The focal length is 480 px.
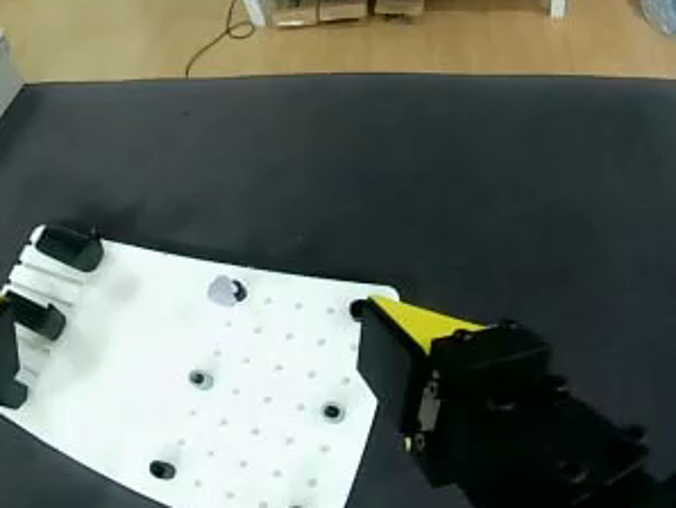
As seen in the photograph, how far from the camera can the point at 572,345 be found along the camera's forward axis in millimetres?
254

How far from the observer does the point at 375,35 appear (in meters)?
1.53

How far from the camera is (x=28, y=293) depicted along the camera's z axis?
0.32 meters

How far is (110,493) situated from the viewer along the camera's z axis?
9.76 inches

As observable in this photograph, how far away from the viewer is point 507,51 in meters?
1.39

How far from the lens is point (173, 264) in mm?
317

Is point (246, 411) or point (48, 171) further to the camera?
point (48, 171)

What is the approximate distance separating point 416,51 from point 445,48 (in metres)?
0.10

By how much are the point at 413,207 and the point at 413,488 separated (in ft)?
0.57

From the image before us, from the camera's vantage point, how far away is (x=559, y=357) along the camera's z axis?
0.829ft

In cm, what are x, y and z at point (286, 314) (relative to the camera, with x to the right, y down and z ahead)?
(-2.9, 3.6, 28.8)

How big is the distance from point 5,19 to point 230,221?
3.15m

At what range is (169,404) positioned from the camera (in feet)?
0.88

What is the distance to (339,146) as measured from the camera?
35.1cm

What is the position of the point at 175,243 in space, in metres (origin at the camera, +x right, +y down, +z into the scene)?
(-0.116, -0.006, 0.334)

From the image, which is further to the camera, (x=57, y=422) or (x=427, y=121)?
(x=427, y=121)

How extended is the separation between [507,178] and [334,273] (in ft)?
0.43

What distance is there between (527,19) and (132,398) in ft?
5.40

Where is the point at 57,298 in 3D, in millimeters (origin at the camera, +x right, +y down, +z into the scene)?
(-203, 42, 314)

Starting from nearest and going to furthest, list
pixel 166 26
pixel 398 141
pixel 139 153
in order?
1. pixel 398 141
2. pixel 139 153
3. pixel 166 26

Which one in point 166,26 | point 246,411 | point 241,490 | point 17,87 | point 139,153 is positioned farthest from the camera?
point 166,26

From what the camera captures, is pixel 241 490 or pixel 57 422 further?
pixel 57 422

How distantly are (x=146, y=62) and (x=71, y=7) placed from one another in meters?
1.00
